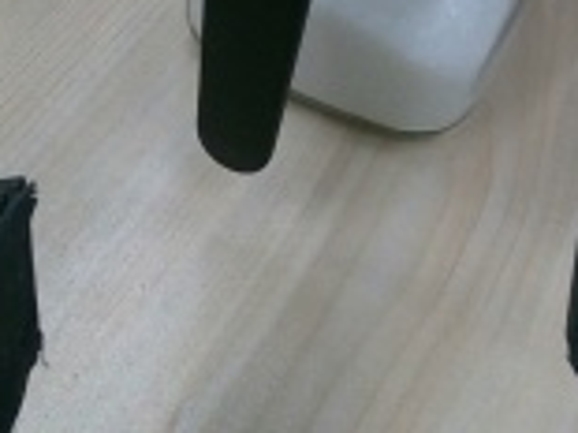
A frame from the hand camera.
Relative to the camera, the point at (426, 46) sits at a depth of 16.5 cm.
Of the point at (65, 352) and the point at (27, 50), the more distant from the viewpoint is the point at (27, 50).
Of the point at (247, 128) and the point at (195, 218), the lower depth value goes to the point at (247, 128).
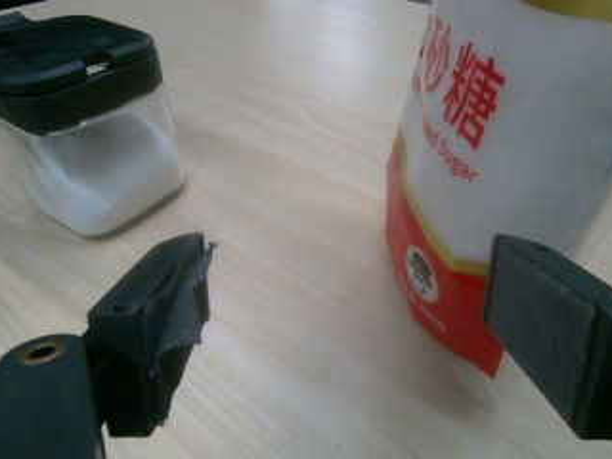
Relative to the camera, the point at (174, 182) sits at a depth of 24.3 cm.
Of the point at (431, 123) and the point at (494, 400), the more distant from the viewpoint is the point at (494, 400).
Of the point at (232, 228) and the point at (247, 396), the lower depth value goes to the point at (247, 396).
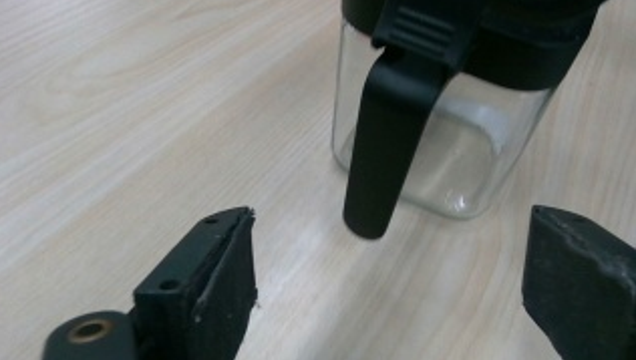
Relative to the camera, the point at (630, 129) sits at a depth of 21.8 cm.
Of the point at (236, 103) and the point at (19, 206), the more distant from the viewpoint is the point at (236, 103).
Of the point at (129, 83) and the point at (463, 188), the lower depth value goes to the point at (463, 188).
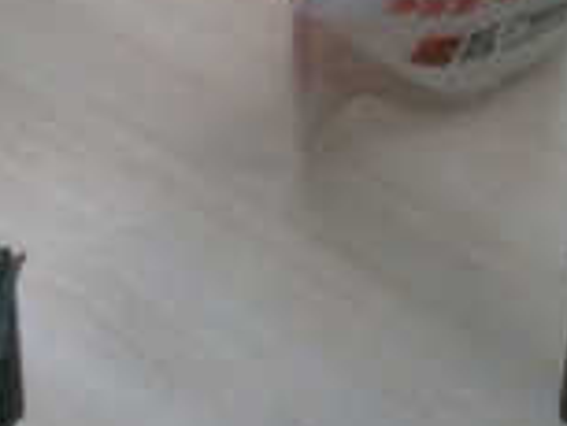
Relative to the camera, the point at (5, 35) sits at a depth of 18.8 cm.
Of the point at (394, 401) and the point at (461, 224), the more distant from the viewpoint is the point at (461, 224).
